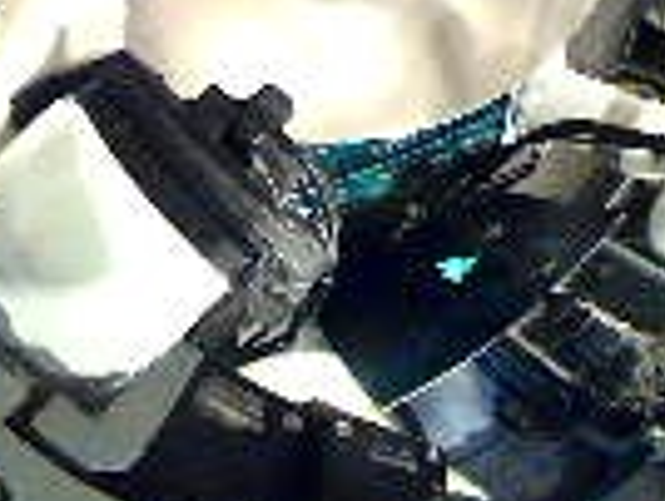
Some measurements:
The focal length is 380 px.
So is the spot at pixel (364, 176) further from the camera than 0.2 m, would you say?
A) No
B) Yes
B
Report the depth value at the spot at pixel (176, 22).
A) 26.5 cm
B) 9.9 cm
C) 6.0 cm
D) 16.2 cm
D
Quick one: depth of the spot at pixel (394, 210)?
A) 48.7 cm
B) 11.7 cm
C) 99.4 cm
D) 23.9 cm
A
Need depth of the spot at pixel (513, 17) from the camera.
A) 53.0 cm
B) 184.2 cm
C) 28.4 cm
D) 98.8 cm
C
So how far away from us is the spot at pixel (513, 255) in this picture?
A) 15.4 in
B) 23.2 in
A
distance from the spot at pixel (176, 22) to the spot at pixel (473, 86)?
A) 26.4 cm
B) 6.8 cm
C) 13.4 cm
A
